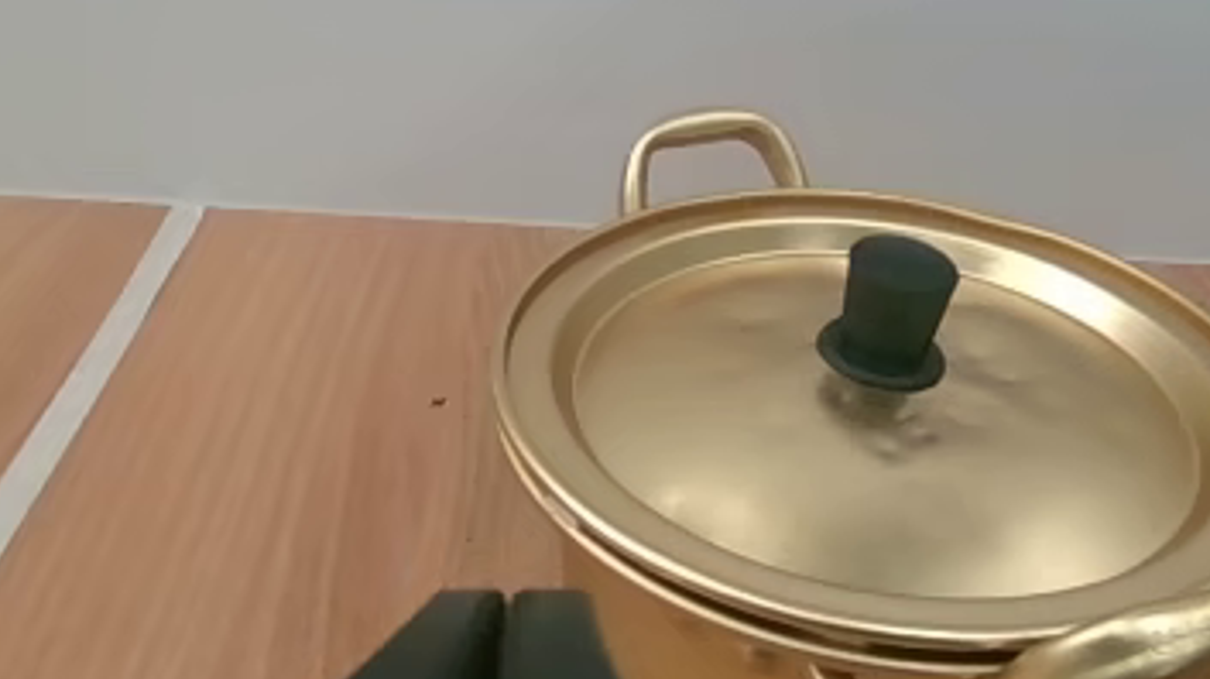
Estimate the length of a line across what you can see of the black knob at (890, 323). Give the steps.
Actual size ≈ 3.3 cm
Edge pixels: (866, 389), (921, 241)
Apparent size = √((921 - 866)² + (389 - 241)²) = 158 px
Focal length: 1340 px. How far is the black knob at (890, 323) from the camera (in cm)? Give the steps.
Distance = focal length × actual size / apparent size = 1340 × 3.3 / 158 = 28.0 cm
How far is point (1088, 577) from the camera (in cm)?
23.8
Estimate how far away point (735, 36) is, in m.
0.459
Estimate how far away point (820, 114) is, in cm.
47.5
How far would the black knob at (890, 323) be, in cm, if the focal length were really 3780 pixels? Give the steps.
Distance = focal length × actual size / apparent size = 3780 × 3.3 / 158 = 78.9 cm
